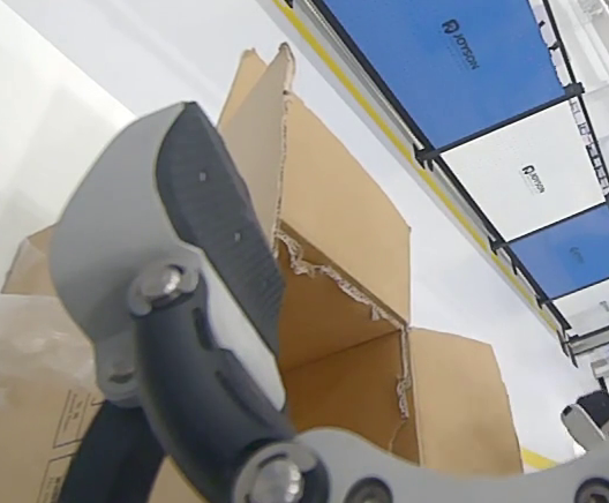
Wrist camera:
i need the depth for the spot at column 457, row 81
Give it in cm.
299 centimeters
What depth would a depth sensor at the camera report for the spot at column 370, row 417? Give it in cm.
59 centimeters
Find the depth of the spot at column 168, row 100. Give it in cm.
171 centimeters
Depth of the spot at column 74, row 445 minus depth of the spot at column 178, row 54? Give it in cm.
-144 centimeters
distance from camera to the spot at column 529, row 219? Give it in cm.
409 centimeters
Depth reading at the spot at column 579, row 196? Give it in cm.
386 centimeters
